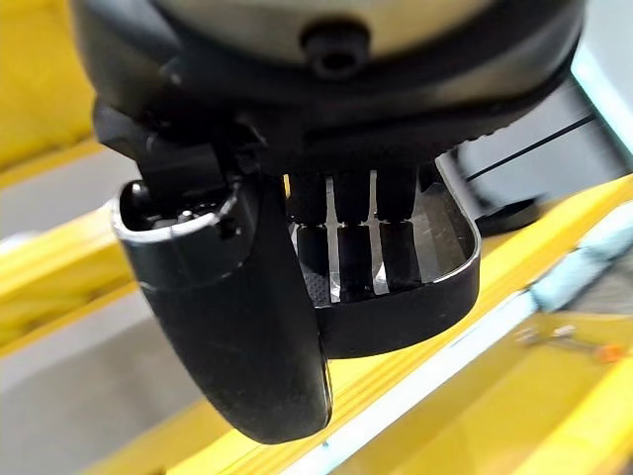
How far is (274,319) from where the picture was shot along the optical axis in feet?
0.243

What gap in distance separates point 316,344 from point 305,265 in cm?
4.1

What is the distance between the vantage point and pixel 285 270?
75 mm

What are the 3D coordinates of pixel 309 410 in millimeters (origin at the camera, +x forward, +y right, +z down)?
(92, -2, 50)

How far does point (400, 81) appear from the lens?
0.050m

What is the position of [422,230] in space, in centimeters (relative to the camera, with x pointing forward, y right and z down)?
(13.5, 4.9, -0.7)

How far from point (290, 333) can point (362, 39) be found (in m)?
0.064

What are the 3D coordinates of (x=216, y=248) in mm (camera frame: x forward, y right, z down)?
(62, -21, 1)

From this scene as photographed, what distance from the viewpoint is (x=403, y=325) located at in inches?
4.03

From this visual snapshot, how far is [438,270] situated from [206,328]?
0.313 feet

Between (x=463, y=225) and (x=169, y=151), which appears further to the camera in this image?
(x=463, y=225)

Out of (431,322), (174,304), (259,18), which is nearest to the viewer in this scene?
(259,18)

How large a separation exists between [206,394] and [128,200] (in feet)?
0.178

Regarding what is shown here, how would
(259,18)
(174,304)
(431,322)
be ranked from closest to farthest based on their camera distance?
1. (259,18)
2. (174,304)
3. (431,322)

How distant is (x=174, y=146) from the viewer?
0.199 ft

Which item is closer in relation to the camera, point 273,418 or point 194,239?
point 194,239

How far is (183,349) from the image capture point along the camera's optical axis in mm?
75

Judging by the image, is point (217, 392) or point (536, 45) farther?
point (217, 392)

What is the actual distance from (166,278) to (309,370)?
1.83 inches

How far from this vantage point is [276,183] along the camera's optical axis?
0.241ft

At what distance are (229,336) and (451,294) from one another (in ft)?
0.249

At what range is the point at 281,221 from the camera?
7.5cm

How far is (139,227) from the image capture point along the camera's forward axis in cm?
6.5
